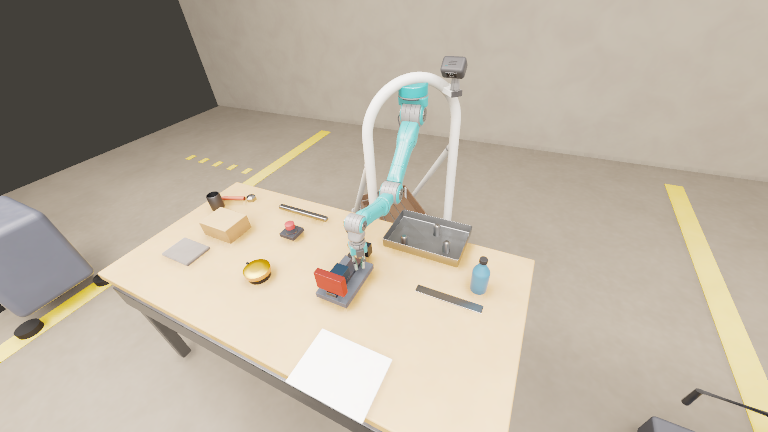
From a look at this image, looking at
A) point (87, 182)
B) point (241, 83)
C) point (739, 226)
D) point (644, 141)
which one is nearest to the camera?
point (739, 226)

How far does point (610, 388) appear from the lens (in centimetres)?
171.8

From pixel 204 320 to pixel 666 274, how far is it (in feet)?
9.768

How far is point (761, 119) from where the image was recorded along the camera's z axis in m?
2.888

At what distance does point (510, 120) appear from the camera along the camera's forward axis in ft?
12.655

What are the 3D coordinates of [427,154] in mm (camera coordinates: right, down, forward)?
(550, -778, 3984)

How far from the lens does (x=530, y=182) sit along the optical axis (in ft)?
11.002

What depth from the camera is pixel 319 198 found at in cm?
333.5

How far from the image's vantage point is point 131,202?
11.409 ft

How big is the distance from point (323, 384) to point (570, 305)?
1.832 metres

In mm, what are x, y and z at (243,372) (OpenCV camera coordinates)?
(-848, 945, 1901)

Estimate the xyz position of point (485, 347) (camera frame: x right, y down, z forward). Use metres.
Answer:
(0.364, 0.471, 1.129)

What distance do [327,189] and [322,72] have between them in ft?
7.136

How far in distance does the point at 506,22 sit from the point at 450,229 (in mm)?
2847

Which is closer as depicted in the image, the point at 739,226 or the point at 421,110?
the point at 421,110

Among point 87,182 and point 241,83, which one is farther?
point 241,83

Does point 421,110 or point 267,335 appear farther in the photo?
point 421,110

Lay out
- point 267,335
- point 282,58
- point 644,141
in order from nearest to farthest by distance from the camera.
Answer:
point 267,335
point 644,141
point 282,58

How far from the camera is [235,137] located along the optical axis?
4758 millimetres

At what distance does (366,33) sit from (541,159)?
8.801 ft

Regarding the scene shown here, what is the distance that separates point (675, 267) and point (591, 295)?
0.762 metres

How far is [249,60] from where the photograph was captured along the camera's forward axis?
5.093 meters

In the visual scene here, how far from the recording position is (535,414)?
64.56 inches
